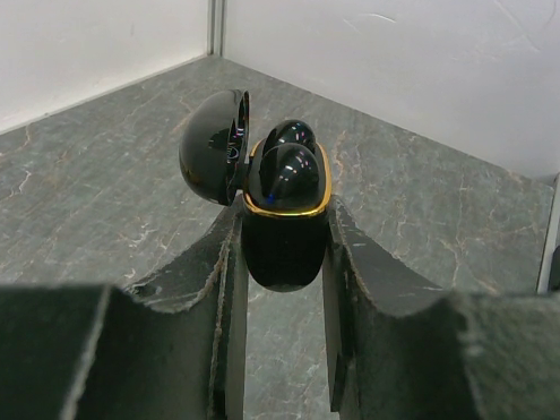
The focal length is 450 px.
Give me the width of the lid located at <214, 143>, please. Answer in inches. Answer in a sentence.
The estimated width of the lid located at <214, 143> is 0.6 in.
